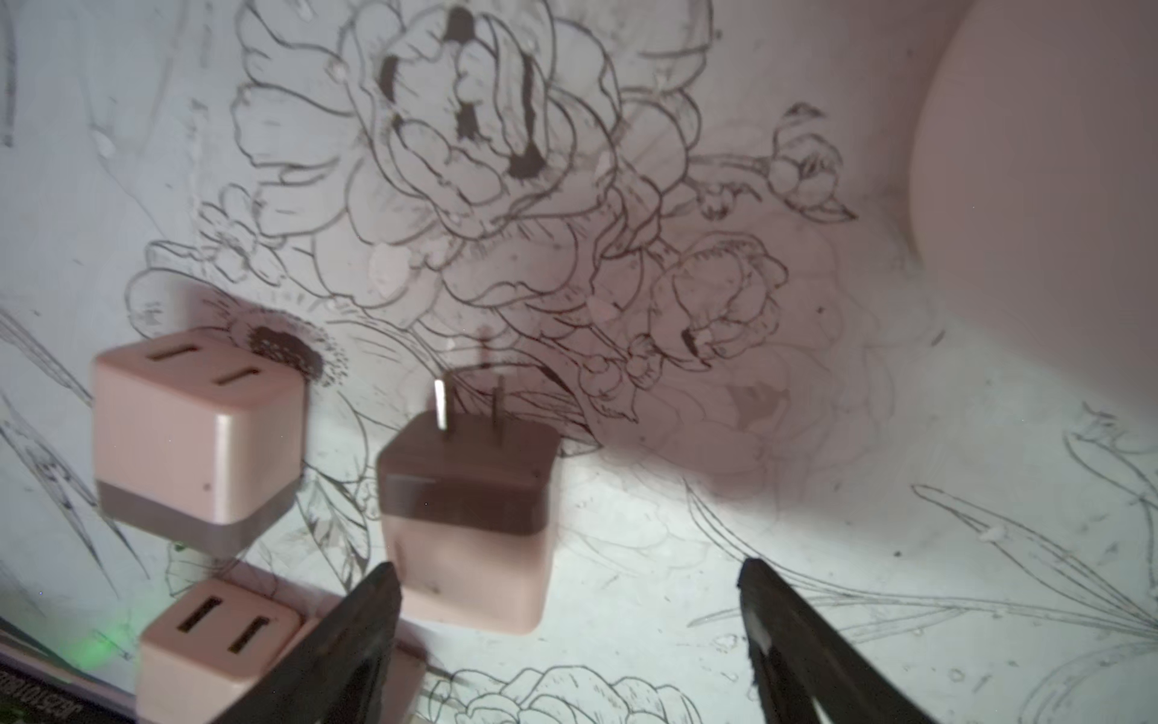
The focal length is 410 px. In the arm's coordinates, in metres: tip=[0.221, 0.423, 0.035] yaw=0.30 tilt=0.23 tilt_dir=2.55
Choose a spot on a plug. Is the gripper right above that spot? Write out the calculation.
Plug: at (199, 411)
Going straight down, the gripper lands at: (585, 514)
Gap right in the picture ~ -0.089 m
Gap up in the picture ~ 0.036 m
Picture right, in the arm's axes = (cos(yaw), sin(yaw)) = (cos(0.30), sin(0.30)) = (0.955, 0.296)
Picture up, in the arm's axes = (-sin(yaw), cos(yaw)) = (-0.296, 0.955)
Move = gap right * picture right + gap up * picture up = -0.089 * (0.955, 0.296) + 0.036 * (-0.296, 0.955) = (-0.096, 0.008) m
New position = tip + move = (0.221, 0.423) + (-0.096, 0.008) = (0.125, 0.431) m
Length of the move = sqrt((-0.096)**2 + 0.008**2) = 0.096 m
Lined up (within 0.02 m)? 0.096 >= 0.02, so no
